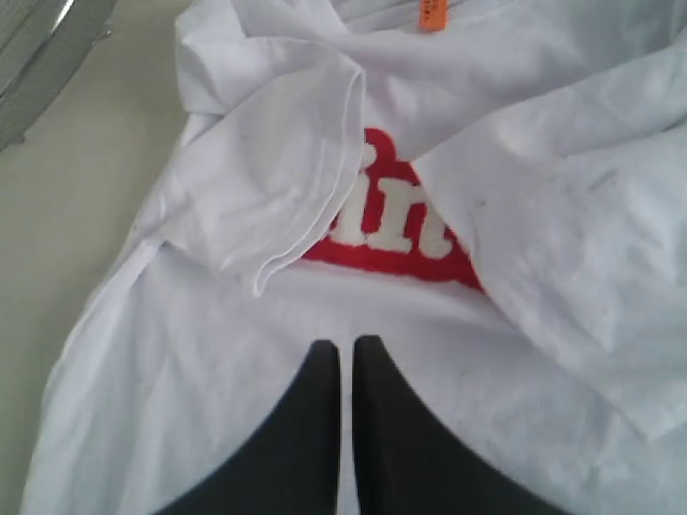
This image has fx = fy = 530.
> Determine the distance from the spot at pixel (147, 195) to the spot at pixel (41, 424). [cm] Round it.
17 centimeters
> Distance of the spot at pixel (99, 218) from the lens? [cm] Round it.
42 centimeters
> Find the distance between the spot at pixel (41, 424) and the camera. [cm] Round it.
35 centimeters
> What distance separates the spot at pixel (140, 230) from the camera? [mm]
376 millimeters
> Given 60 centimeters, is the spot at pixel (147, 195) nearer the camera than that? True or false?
true
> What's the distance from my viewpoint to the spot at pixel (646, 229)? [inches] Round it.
9 inches
